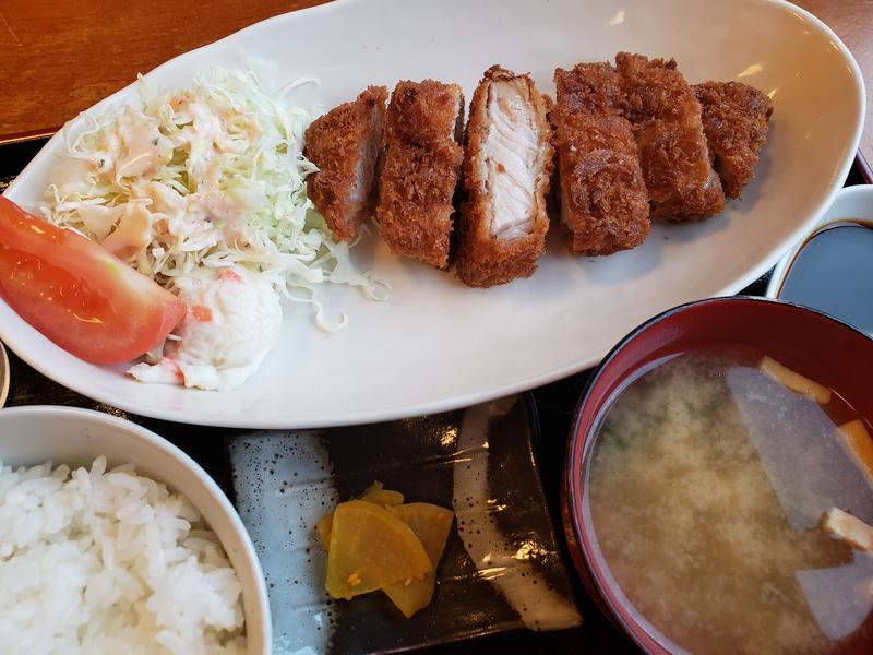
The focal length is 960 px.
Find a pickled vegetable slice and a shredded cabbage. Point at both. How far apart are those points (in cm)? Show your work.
Pickled vegetable slice: at (433, 546), depth ~ 30.6 cm
Shredded cabbage: at (202, 187), depth ~ 33.3 cm
Difference across the image ~ 14.3 cm
Depth difference = 33.3 - 30.6 = 2.7 cm
Total distance = sqrt(difference across the image**2 + depth difference**2) = sqrt(14.3**2 + 2.7**2) = 14.6 cm
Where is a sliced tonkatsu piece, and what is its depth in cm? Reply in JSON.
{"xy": [503, 181], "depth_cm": 34.0}
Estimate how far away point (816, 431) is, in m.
0.28
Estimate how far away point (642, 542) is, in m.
0.27
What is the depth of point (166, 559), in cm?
27.8
